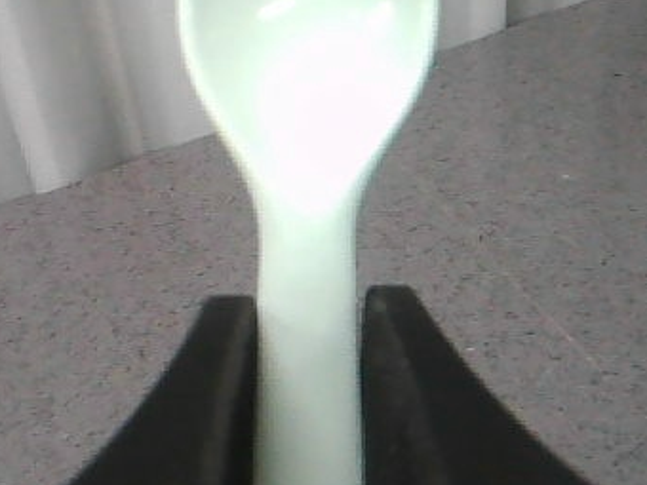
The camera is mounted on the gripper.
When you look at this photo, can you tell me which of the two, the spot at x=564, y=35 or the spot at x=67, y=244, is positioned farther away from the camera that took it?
The spot at x=564, y=35
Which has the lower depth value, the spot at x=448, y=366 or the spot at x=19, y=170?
The spot at x=448, y=366
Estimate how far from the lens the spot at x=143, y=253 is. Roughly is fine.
26 inches
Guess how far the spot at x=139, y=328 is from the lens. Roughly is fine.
24 inches
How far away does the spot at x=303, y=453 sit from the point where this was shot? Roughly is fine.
4 inches
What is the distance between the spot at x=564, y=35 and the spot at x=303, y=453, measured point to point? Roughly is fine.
30 inches
